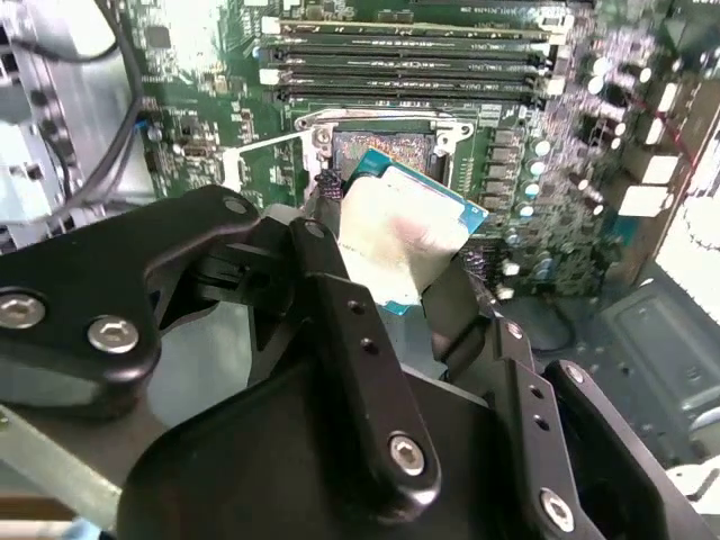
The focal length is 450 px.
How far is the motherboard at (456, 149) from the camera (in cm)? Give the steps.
Actual size ≈ 30.3 cm
Endpoints: (145, 149), (675, 149)
Apparent size = 675 - 145 = 530 px
Distance from the camera = focal length × actual size / apparent size = 450 × 30.3 / 530 = 25.7 cm
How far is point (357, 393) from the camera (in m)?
0.07
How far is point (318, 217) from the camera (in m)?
0.13
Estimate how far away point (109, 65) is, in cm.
25.3
